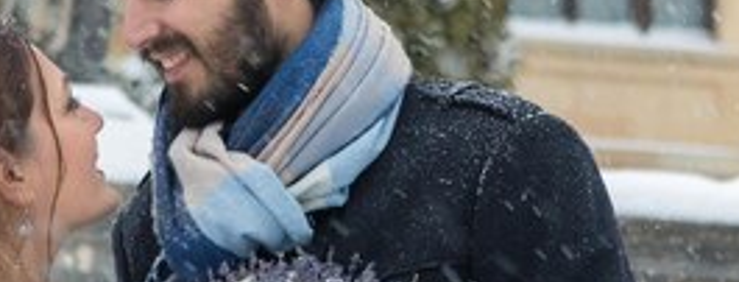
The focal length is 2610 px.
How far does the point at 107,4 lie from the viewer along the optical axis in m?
7.84

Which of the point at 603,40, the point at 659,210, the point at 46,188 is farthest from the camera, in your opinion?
the point at 603,40

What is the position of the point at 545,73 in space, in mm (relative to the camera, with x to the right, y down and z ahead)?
(1070, -408, 15883)

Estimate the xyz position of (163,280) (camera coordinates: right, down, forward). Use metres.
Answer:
(-0.24, 0.16, 2.99)

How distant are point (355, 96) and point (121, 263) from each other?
556 millimetres

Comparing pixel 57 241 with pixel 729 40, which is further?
pixel 729 40

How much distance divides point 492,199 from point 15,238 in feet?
1.70

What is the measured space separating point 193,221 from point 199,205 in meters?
0.04

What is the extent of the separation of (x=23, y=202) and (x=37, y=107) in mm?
103

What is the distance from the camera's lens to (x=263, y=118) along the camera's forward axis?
109 inches

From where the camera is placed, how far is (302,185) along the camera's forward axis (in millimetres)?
2751

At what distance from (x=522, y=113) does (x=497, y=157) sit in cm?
7

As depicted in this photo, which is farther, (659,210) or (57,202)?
(659,210)

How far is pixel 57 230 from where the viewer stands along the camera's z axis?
2676 millimetres

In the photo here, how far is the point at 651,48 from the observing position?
16052mm

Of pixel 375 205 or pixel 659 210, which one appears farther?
pixel 659 210

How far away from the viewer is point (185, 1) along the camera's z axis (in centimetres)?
275

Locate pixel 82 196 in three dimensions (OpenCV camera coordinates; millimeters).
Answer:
(-295, 57, 2695)

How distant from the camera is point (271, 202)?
2693mm

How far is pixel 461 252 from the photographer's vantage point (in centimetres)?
278

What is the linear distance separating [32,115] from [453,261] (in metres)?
0.48

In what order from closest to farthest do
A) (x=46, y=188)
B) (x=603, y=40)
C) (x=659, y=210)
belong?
(x=46, y=188) < (x=659, y=210) < (x=603, y=40)

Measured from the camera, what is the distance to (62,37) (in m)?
7.63
